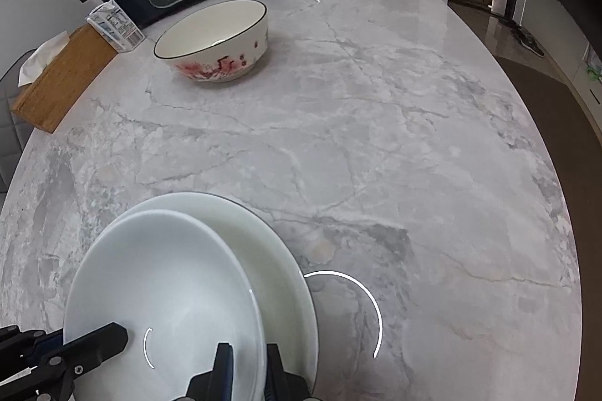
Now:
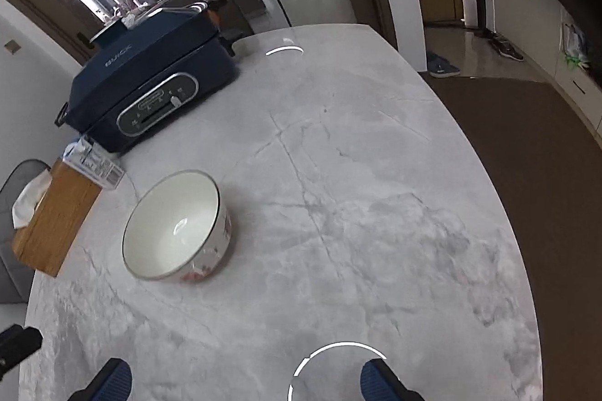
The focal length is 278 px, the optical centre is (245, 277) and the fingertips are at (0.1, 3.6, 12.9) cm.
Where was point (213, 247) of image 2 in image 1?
[254, 38]
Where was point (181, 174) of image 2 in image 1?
[226, 2]
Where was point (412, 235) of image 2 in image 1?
[436, 72]
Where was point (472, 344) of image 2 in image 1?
[502, 155]
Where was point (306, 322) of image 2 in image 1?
[343, 109]
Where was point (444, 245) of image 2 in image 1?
[464, 85]
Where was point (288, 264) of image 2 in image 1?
[322, 72]
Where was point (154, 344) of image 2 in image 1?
[166, 144]
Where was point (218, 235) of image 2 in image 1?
[261, 31]
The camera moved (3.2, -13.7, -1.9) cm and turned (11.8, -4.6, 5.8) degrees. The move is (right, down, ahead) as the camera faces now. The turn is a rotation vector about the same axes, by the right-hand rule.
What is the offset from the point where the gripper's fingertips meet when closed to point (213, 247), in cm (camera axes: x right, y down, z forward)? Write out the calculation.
Same point in image 1: (254, 38)
Lens distortion: too large to triangulate
Depth ≈ 22.8 cm
Right of the camera = (x − centre x) × depth ÷ focal length = (213 − 245) × 22.8 ÷ 278 = -2.6 cm
Down from the camera = (y − centre y) × depth ÷ focal length = (247 − 277) × 22.8 ÷ 278 = -2.5 cm
Offset = (right, down, depth) − fingertips = (-2.6, -2.5, 22.8) − (0.1, 3.6, 12.9) = (-2.7, -6.1, 9.9) cm
Between the fingers? no
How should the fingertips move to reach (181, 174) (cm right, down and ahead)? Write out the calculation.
Same point in image 1: (226, 2)
Lens distortion: too large to triangulate
Depth ≈ 25.6 cm
Right of the camera ≈ -6.3 cm
Down from the camera ≈ -10.2 cm
Offset = (right, down, depth) − fingertips = (-6.3, -10.2, 25.6) − (0.1, 3.6, 12.9) = (-6.4, -13.8, 12.7) cm
Between the fingers? no
